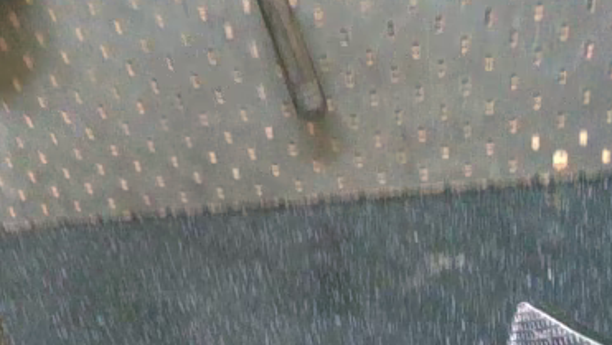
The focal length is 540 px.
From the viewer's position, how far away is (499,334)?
259 millimetres

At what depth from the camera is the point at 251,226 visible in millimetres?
340

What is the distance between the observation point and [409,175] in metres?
0.338

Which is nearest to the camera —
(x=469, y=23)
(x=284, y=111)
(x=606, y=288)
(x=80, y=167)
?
(x=606, y=288)

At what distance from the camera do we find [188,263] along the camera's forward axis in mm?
323

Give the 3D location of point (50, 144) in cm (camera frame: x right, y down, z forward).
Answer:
(-16.9, -1.8, 34.1)

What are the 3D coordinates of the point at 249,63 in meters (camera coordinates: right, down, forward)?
(-0.033, -0.063, 0.309)

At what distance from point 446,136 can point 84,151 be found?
22.7 cm

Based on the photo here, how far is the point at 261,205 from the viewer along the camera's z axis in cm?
35.4

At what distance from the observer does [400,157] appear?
13.09 inches

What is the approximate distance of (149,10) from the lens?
298 mm

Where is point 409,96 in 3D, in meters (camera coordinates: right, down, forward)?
(0.059, -0.044, 0.314)

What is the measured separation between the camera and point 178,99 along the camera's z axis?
32.3cm

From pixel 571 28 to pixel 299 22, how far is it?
143mm

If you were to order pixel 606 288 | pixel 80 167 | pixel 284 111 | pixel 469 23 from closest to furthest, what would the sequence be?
pixel 606 288, pixel 469 23, pixel 284 111, pixel 80 167

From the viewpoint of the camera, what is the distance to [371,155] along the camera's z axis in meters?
0.332

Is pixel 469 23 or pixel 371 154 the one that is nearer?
pixel 469 23

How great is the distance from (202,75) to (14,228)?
189 mm

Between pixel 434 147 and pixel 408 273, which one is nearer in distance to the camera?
pixel 408 273

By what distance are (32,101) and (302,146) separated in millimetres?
174

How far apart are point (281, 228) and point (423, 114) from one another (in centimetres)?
10.8

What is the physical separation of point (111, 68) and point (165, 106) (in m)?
0.040

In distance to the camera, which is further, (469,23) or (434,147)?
(434,147)
